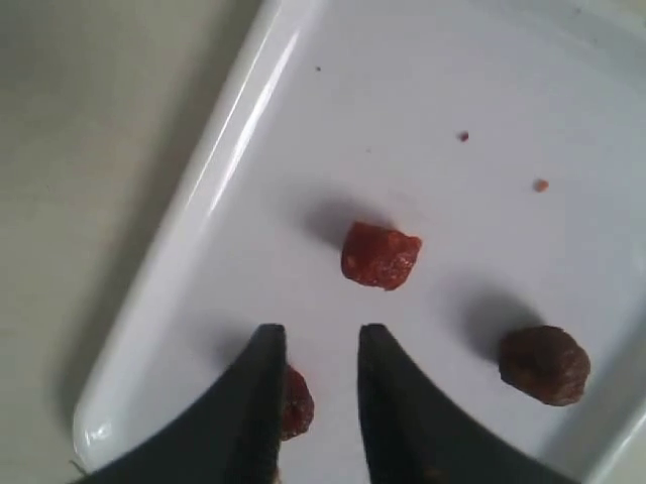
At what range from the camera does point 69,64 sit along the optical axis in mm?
203

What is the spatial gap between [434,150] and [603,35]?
6.7 cm

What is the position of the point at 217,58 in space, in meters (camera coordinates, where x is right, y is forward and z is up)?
(-0.040, 0.193, 0.063)

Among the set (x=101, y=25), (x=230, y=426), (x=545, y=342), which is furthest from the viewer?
(x=101, y=25)

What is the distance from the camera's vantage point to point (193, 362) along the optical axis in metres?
0.213

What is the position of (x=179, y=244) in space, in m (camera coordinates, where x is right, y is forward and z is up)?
(-0.058, 0.204, -0.009)

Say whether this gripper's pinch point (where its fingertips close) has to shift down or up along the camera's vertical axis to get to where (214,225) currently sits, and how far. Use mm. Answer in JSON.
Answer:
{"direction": "up", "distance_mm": 31}

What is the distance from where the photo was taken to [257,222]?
20.0 centimetres

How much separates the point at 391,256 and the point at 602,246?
0.257ft

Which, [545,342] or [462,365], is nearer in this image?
[545,342]

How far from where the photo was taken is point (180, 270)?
0.206 meters

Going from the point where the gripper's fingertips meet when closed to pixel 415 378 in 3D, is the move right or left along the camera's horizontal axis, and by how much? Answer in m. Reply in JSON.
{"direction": "right", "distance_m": 0.017}

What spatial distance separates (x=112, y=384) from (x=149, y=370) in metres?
0.018

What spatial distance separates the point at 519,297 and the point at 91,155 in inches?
7.12

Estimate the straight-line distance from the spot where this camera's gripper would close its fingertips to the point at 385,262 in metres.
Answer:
0.065

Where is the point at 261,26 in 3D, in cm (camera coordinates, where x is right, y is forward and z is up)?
(-2.2, 18.4, 7.2)

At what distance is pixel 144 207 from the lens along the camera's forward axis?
0.207 meters

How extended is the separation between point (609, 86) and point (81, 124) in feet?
0.662

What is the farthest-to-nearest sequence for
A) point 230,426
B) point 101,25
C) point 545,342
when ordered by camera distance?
point 101,25 → point 545,342 → point 230,426

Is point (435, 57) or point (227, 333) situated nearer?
point (435, 57)

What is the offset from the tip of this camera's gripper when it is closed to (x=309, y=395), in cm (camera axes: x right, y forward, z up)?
(-0.4, 7.6, -3.6)

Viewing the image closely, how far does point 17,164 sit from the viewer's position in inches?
8.37

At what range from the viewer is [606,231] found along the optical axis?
0.603ft

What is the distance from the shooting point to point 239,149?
19.5 centimetres

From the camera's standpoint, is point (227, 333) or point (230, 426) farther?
point (227, 333)

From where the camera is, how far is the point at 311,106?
7.51 inches

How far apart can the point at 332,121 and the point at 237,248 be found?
0.064 meters
